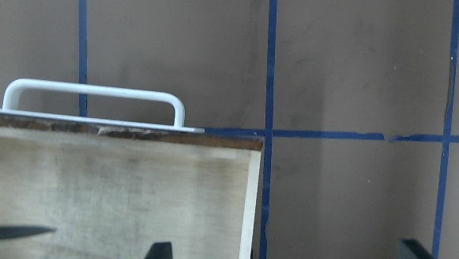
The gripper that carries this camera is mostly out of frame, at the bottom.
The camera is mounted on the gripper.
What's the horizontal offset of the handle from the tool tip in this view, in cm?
Lining my fingers up with the handle takes a sideways move of 23 cm to the left.

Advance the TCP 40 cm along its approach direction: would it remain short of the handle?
No.

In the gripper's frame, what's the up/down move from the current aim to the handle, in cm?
Relative to where the jaws point in the wrist view, the handle is 7 cm up.

